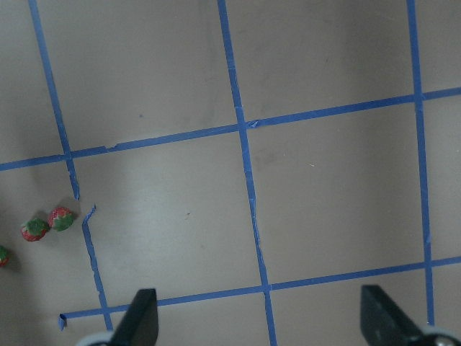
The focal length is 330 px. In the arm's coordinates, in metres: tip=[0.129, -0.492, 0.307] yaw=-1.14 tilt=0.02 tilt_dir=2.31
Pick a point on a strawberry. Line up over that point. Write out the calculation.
Strawberry: pixel (60, 219)
Where the gripper would land: (245, 191)
Gap right in the image ≈ -0.249 m
Gap up in the image ≈ -0.027 m
Image right, in the arm's axes = (cos(yaw), sin(yaw)) = (cos(-1.14), sin(-1.14)) = (0.418, -0.909)
Image up, in the arm's axes = (-sin(yaw), cos(yaw)) = (0.909, 0.418)
Move = gap right · image right + gap up · image up = -0.249 · (0.418, -0.909) + (-0.027) · (0.909, 0.418) = (-0.129, 0.215) m
Target = tip + move = (0.129, -0.492) + (-0.129, 0.215) = (0.000, -0.277) m
Length of the move = √((-0.129)² + 0.215²) = 0.251 m
Lined up before the move (within 0.02 m)? 0.251 ≥ 0.02, so no
